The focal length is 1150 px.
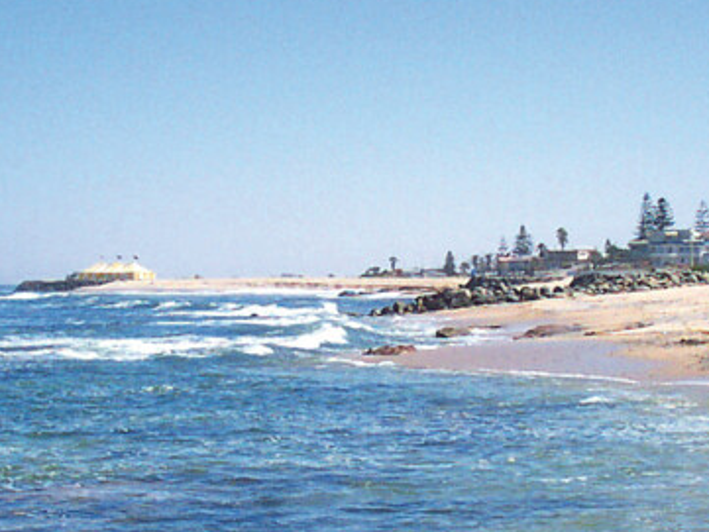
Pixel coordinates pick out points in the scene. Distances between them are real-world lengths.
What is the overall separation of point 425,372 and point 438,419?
22.0 ft

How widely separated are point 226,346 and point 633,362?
11968mm

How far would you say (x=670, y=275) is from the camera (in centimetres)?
5482

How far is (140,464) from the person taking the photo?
1089 cm

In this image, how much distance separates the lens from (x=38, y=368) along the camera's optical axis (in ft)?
75.9

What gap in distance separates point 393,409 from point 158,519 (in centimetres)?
684

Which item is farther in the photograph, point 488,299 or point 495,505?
point 488,299

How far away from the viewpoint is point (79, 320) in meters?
49.3

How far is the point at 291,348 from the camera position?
27787 mm

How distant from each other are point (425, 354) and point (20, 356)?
31.4ft

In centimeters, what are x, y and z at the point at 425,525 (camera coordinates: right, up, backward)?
(49, -180, -795)

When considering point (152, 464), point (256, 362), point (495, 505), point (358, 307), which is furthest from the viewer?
point (358, 307)

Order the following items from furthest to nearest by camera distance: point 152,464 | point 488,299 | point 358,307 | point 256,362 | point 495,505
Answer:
point 358,307 → point 488,299 → point 256,362 → point 152,464 → point 495,505

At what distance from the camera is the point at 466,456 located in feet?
35.7

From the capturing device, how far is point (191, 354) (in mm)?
26362

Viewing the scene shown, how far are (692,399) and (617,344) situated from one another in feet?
29.4

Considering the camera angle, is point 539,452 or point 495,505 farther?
point 539,452

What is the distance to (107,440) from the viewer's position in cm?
1258

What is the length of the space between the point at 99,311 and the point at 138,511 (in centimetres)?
5523

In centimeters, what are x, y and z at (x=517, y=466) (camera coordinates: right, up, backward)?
(144, -178, -1015)

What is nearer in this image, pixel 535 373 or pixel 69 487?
pixel 69 487

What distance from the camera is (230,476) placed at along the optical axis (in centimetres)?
1015

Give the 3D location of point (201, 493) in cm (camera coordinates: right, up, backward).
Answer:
(-125, -186, -935)
